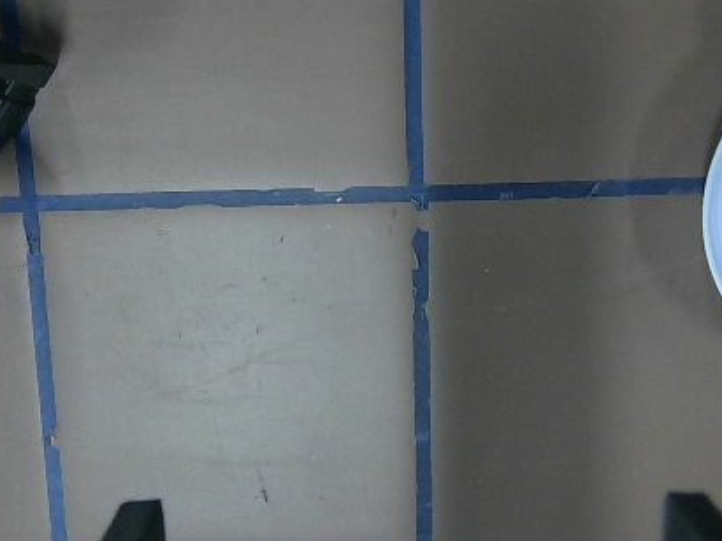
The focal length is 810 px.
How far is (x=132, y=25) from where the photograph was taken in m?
0.475

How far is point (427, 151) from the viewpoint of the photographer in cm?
48.7

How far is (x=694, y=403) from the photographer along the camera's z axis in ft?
1.695

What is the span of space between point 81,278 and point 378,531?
0.251 metres

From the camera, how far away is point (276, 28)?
474mm

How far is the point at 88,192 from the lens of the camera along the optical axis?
0.497 meters

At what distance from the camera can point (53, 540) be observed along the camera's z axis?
21.58 inches

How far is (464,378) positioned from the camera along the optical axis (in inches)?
20.35

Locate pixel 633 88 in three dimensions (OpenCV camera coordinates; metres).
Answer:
(0.160, -0.107, 0.476)

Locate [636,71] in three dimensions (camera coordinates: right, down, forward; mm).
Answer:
(161, -117, 474)

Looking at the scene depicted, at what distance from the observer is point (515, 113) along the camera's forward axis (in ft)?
1.578

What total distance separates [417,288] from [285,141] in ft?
0.398

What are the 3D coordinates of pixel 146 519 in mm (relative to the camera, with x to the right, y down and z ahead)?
(-36, 42, 139)

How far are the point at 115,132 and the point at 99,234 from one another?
0.064 meters

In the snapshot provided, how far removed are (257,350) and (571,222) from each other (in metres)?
0.210

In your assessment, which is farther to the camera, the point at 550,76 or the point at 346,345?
the point at 346,345

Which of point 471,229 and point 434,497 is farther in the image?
point 434,497

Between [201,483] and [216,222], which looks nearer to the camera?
[216,222]

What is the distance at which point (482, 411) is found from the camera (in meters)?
0.521

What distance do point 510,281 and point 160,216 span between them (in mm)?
219

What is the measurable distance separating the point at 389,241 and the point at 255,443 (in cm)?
15.7
